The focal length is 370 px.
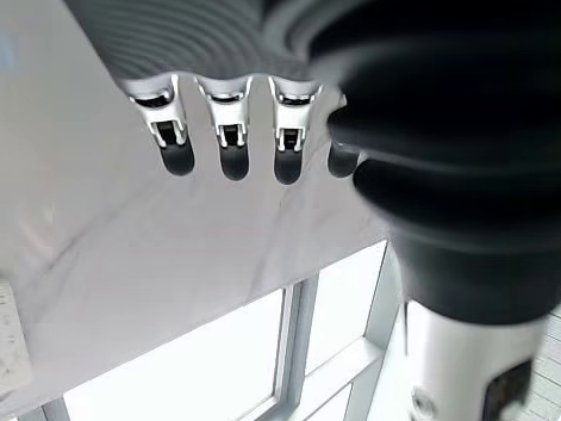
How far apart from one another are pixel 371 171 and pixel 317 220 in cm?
101.7

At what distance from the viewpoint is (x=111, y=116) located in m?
0.64

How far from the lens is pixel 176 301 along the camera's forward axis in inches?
33.54

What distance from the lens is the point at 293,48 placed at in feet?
0.25

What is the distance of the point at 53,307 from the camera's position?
67.2 centimetres

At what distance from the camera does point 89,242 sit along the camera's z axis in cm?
67.9

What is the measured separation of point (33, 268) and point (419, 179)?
72.3 centimetres

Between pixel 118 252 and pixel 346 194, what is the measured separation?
669 mm

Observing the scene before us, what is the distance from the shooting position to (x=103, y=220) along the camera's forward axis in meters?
0.68

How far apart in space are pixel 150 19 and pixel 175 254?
0.77m

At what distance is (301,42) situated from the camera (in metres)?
0.07

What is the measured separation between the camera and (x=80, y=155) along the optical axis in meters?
0.62

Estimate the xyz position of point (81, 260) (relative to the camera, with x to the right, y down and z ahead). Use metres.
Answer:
(-0.358, 0.091, 0.679)

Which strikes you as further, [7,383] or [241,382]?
[241,382]

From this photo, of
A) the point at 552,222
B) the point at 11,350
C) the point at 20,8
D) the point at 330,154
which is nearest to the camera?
the point at 552,222

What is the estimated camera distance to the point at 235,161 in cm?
19.0

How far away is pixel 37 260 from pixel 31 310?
0.312ft

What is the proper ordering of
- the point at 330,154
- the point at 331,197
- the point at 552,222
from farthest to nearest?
the point at 331,197 → the point at 330,154 → the point at 552,222

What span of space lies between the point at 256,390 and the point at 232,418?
0.563 ft

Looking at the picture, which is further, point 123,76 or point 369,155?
point 123,76

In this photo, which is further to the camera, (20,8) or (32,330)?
(32,330)

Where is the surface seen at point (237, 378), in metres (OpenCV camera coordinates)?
(-0.203, 0.789, 1.694)

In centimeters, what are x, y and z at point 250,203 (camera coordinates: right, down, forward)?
(-7.1, -1.6, 89.6)
